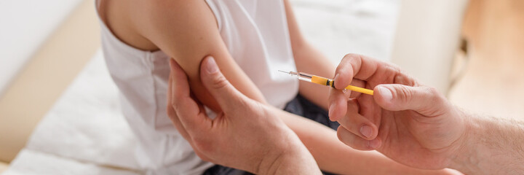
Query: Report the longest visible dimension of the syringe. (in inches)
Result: ~3.8 inches
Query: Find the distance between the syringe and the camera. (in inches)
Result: ~27.3 inches
